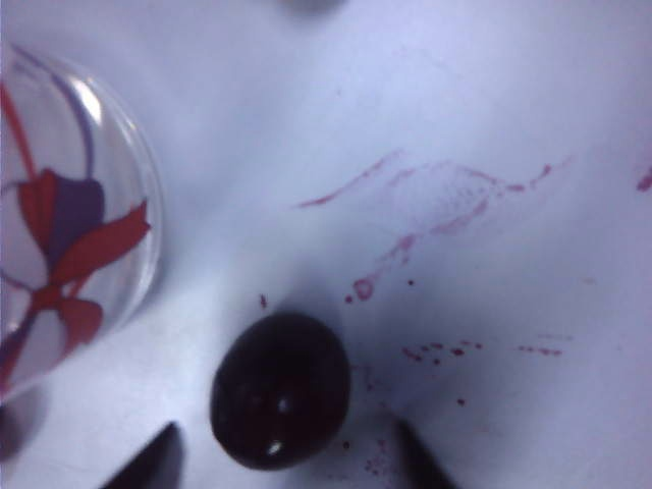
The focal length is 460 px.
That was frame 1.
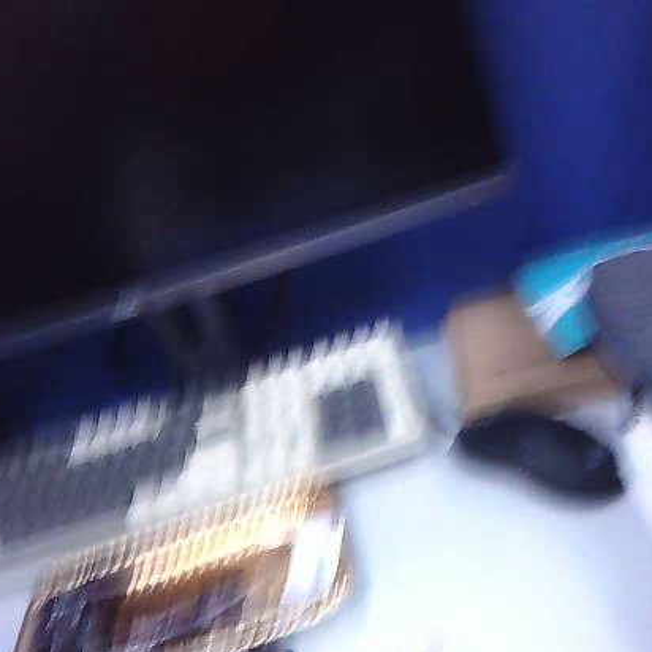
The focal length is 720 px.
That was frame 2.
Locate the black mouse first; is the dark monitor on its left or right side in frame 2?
left
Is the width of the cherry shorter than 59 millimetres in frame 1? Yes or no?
yes
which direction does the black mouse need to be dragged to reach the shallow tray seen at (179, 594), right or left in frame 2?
left
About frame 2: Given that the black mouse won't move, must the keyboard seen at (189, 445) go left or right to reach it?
right
